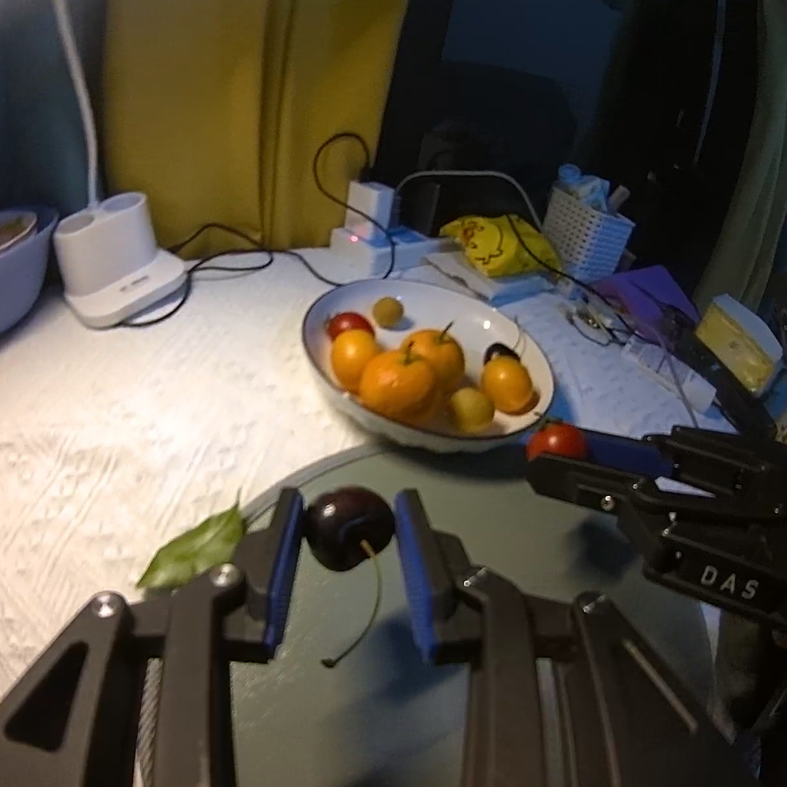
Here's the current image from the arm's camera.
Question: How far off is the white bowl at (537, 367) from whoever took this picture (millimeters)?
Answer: 265

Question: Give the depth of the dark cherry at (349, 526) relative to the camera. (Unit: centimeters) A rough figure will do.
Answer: 11

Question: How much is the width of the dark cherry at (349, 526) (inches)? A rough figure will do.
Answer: 1

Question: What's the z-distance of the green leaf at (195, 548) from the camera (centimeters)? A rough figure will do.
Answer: 16

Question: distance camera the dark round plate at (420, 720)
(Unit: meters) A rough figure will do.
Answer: 0.12

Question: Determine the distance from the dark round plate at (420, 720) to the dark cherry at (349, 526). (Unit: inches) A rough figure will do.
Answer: 4

